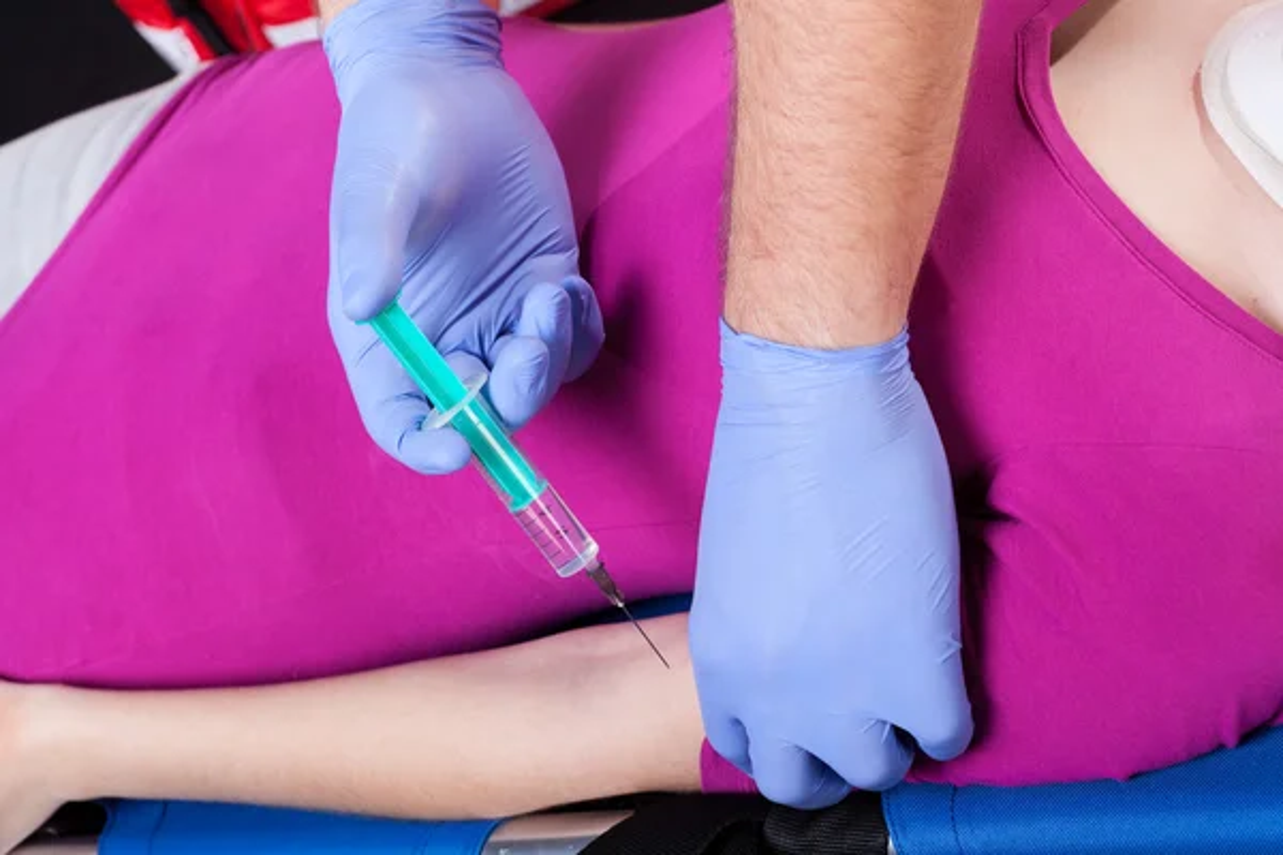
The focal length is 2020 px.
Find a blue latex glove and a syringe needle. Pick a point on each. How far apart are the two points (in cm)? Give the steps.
Blue latex glove: pixel (828, 573), depth ~ 62.1 cm
Syringe needle: pixel (621, 605), depth ~ 65.6 cm
Difference across the image ~ 6.5 cm
Depth difference = 65.6 - 62.1 = 3.5 cm
Straight-line distance = sqrt(difference across the image**2 + depth difference**2) = sqrt(6.5**2 + 3.5**2) = 7.4 cm
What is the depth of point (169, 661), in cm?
75.4
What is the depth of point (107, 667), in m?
0.758
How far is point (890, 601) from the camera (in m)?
0.622
